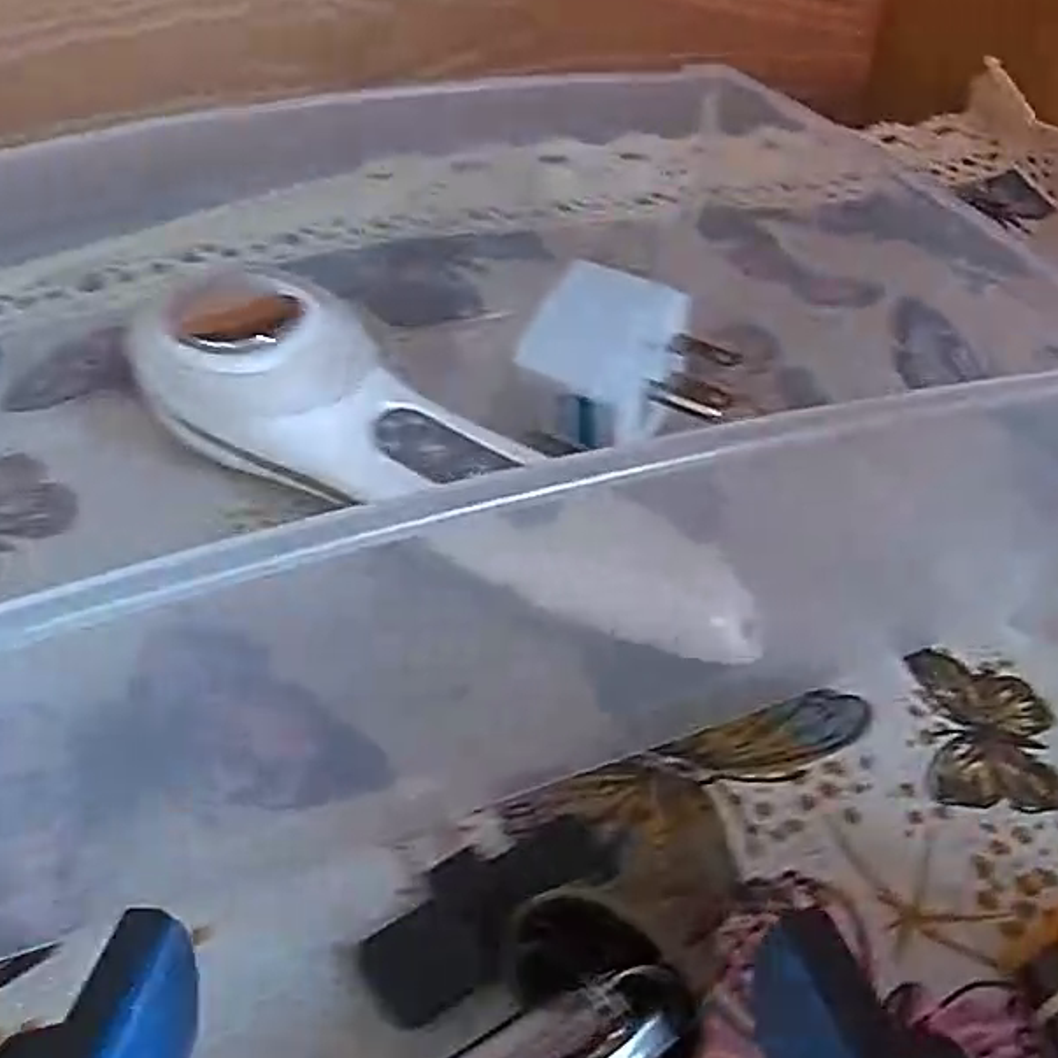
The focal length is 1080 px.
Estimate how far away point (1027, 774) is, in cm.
19.8
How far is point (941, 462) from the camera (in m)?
0.165
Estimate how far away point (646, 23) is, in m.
0.397
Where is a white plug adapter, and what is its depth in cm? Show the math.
Location: (595, 365)
Edges: (527, 322), (665, 380)
Size in the image = sqrt((665 - 527)^2 + (380 - 322)^2) = 150 px
Real size ≈ 3.4 cm
Distance from the camera = focal length * real size / size in the image = 1080 * 3.4 / 150 = 24.5 cm
